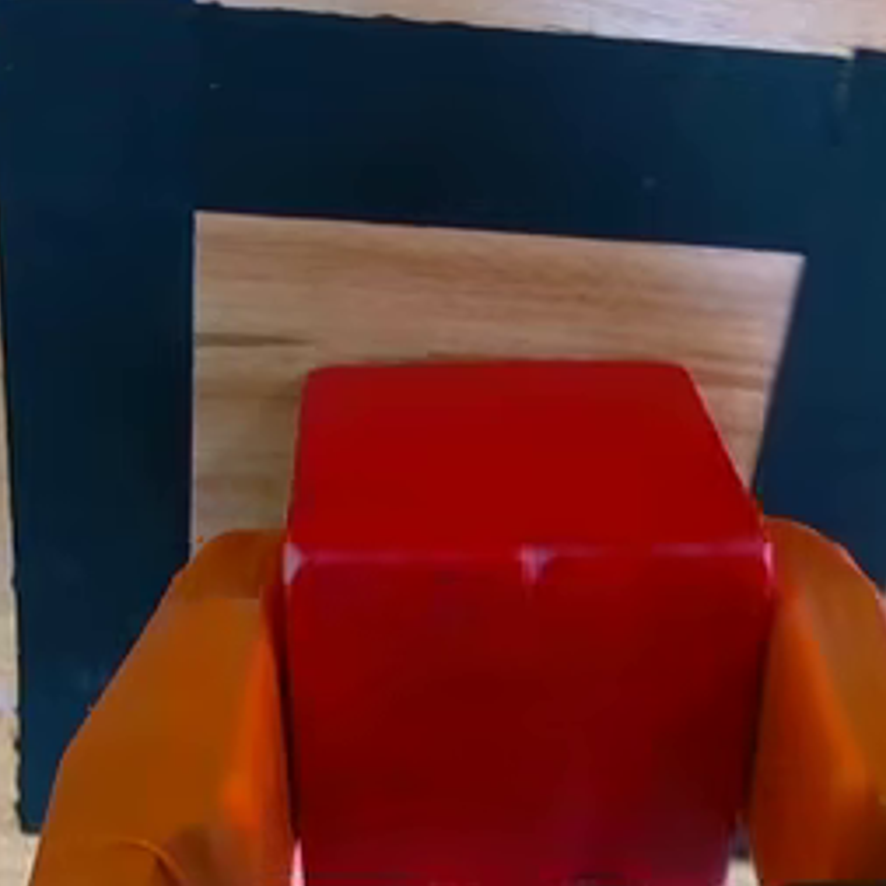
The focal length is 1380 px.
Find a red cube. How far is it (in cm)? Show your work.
Pixel: (523, 628)
Opposite edges: (285, 633), (765, 633)
Apparent span = 765 − 285 = 480 px
Real span ≈ 4.0 cm
Distance = focal length × real span ÷ apparent span = 1380 × 4.0 ÷ 480 = 11.5 cm
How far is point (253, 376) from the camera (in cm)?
14.6
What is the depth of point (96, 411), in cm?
14.7
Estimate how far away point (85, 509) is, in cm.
15.3
